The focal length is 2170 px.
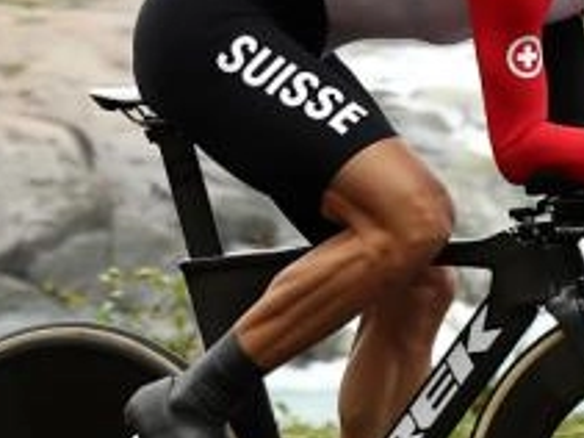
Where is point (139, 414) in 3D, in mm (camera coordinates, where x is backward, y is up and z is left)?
(-4269, -383, 299)

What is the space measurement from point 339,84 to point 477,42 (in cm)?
29

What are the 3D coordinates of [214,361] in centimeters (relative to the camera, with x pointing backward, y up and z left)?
(-418, -27, 15)

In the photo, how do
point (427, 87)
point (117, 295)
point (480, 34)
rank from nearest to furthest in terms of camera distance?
point (480, 34) < point (117, 295) < point (427, 87)

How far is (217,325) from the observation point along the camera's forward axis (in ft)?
14.2

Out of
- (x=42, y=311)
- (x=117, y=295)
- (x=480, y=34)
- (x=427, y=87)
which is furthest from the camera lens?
(x=427, y=87)

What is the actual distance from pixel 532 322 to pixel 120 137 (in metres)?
67.6

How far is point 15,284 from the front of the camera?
65.9 metres

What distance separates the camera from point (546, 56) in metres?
4.36

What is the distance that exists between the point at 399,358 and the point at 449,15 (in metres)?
0.72

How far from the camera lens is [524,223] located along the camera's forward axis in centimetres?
405

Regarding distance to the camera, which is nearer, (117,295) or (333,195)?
(333,195)

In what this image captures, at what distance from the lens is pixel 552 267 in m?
4.05

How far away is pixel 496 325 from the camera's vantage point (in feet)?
13.5

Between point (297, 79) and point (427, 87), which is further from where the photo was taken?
point (427, 87)

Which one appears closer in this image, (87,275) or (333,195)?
(333,195)

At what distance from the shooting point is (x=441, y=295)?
4350mm

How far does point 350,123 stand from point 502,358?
55 cm

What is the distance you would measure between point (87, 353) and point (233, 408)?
477 mm

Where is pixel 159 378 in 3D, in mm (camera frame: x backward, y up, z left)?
(-4460, -327, 273)

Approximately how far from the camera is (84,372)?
4.55 metres

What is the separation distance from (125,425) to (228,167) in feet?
2.21

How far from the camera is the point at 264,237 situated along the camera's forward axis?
1885 inches
